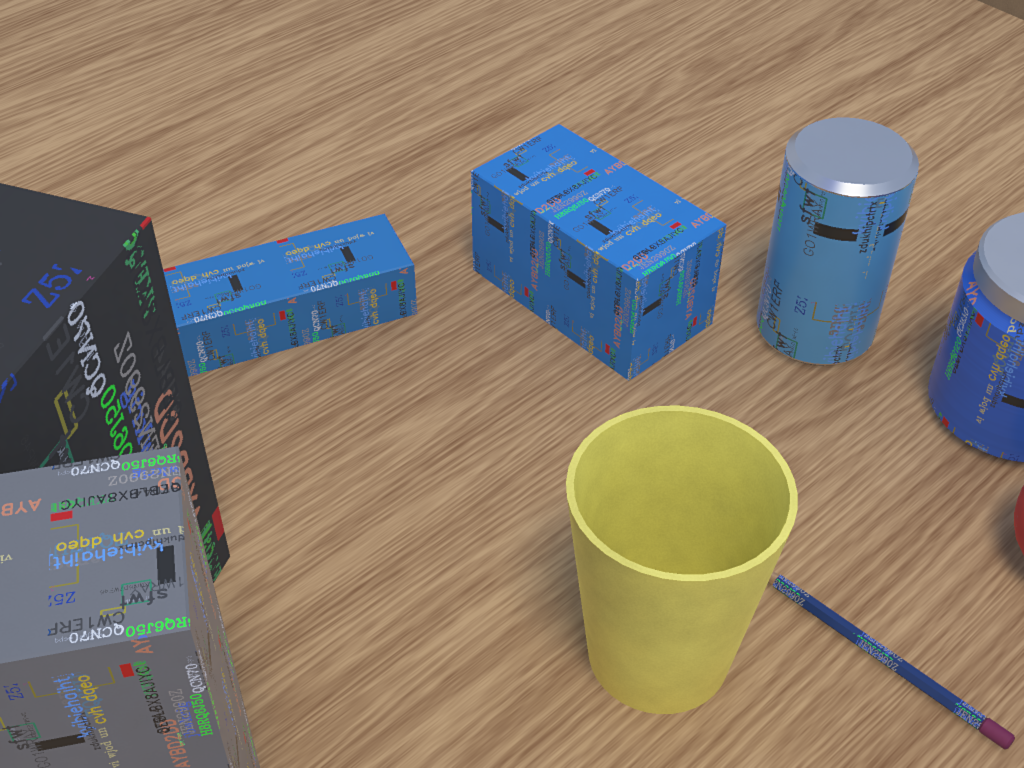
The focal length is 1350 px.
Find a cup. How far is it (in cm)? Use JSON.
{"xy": [676, 522], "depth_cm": 59.6}
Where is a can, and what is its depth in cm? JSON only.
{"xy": [834, 239], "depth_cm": 67.5}
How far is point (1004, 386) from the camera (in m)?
0.655
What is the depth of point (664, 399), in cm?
72.2
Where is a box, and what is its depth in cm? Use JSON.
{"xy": [596, 249], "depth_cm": 69.7}
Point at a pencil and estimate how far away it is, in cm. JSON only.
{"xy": [894, 662], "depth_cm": 59.7}
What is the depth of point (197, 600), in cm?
40.6
